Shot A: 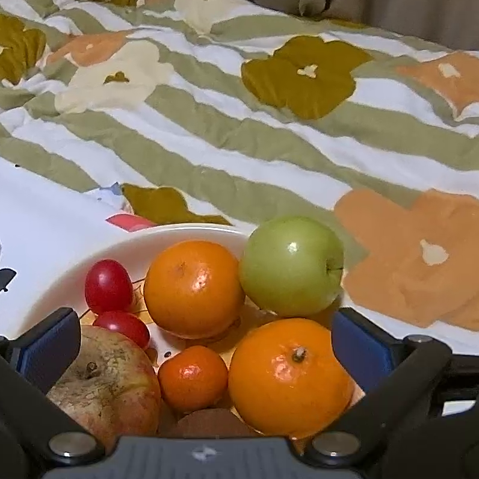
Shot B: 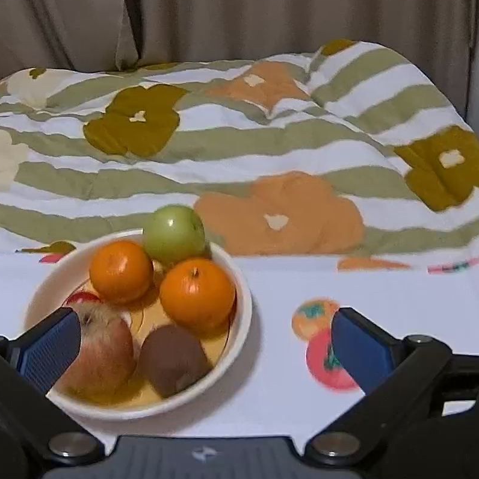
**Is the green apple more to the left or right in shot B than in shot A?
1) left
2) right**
1)

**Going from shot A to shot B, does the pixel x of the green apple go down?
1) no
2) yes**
2)

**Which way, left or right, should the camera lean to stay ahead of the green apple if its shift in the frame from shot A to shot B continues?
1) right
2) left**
2)

